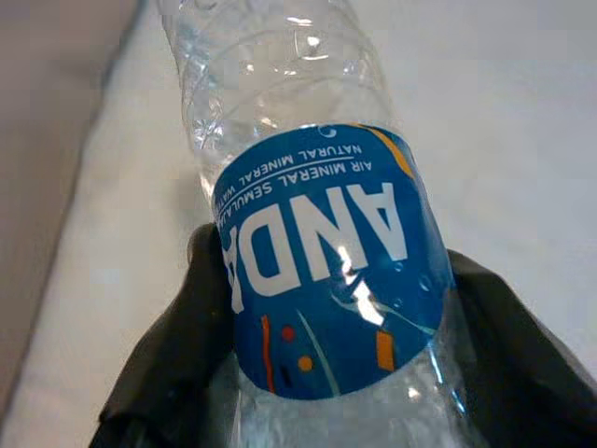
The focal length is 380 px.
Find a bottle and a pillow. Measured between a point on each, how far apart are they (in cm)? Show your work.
Bottle: at (337, 260), depth ≈ 6.5 cm
Pillow: at (59, 44), depth ≈ 22.1 cm
Offset in the image plane ≈ 18.6 cm
Depth offset = 22.1 - 6.5 = 15.6 cm
Total distance = sqrt(offset in the image plane^2 + depth offset^2) = sqrt(18.6^2 + 15.6^2) = 24.3 cm
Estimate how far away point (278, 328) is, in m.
0.07
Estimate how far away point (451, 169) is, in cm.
24.1
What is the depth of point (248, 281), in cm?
6.9
